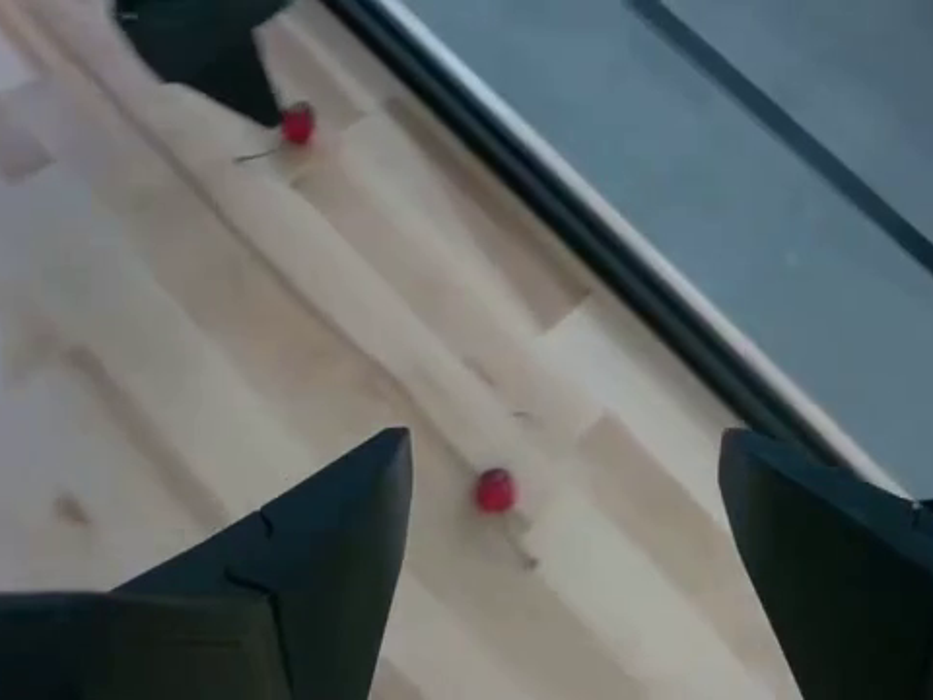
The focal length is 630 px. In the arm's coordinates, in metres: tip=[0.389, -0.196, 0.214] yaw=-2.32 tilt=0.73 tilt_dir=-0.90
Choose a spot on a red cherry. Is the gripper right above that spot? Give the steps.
Red cherry: pixel (494, 487)
Spot straight below the gripper: (486, 539)
Offset right in the image ≈ 0.002 m
Offset up in the image ≈ 0.023 m
Image right, in the arm's axes = (cos(yaw), sin(yaw)) = (cos(-2.32), sin(-2.32)) = (-0.681, -0.732)
Image up, in the arm's axes = (-sin(yaw), cos(yaw)) = (0.732, -0.681)
Move = offset right * image right + offset up * image up = 0.002 * (-0.681, -0.732) + 0.023 * (0.732, -0.681) = (0.015, -0.017) m
New position = tip + move = (0.389, -0.196) + (0.015, -0.017) = (0.404, -0.213) m
Distance to move = sqrt(0.015^2 + (-0.017)^2) = 0.023 m
Lined up (within 0.02 m)? 0.023 >= 0.02, so no
